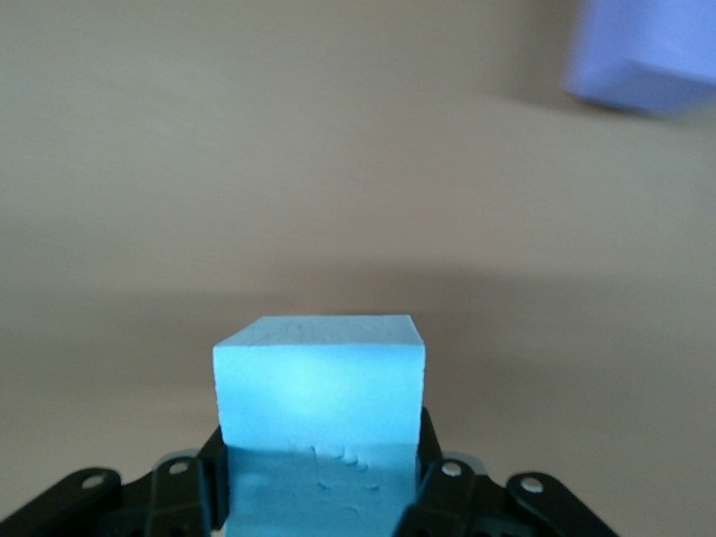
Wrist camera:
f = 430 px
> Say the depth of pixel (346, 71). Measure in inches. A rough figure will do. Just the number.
10
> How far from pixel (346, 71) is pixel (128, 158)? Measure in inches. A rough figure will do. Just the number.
5
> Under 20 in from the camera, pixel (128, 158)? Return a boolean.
true
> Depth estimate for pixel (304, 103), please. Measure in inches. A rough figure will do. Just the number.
10
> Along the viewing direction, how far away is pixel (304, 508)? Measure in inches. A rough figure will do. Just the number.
5
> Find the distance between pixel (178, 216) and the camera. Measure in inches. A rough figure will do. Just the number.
10
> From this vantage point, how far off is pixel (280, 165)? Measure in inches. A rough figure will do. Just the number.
10
